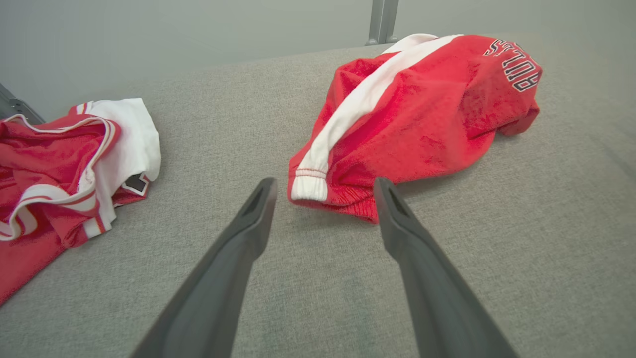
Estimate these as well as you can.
measured depth of the jersey at x=60, y=159 = 0.184m.
range to the garment at x=417, y=114 = 0.176m.
depth of pixel x=391, y=194 = 0.092m.
pixel x=375, y=106 distance from the jersey at x=60, y=159 = 0.250m.
pixel x=430, y=53 minus pixel x=343, y=110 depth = 0.064m.
point-to-point distance the garment at x=417, y=114–pixel x=391, y=194 = 0.107m.
pixel x=574, y=335 observed depth = 0.148m.
